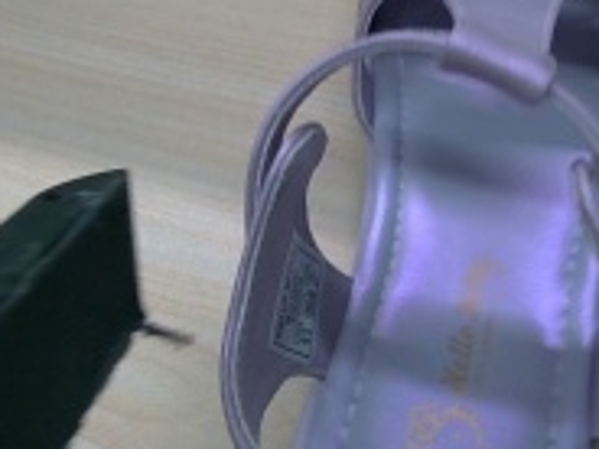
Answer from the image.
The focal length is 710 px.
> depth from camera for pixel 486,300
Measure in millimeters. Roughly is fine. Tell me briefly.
Pixel 486,300 sits about 143 millimeters away.
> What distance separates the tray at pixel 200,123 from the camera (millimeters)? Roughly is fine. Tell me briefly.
No tray in view, so I can't say.
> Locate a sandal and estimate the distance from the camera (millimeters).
473,261, 147 millimeters
